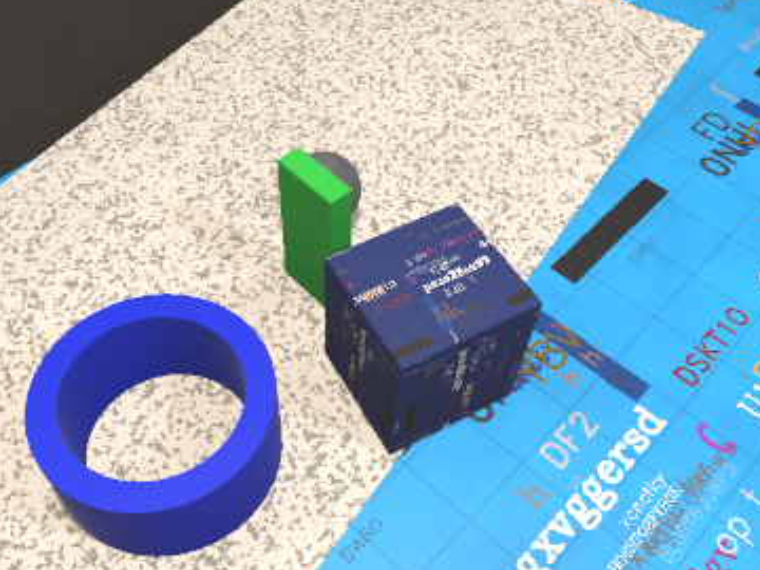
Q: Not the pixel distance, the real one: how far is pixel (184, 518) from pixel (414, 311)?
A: 11.9 cm
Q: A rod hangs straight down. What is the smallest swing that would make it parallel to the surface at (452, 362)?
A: 0 degrees
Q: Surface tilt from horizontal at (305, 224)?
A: 90 degrees
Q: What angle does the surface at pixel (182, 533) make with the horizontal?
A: 90 degrees
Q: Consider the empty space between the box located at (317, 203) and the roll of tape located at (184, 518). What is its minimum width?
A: 5.3 cm
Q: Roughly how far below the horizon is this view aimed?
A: 53 degrees
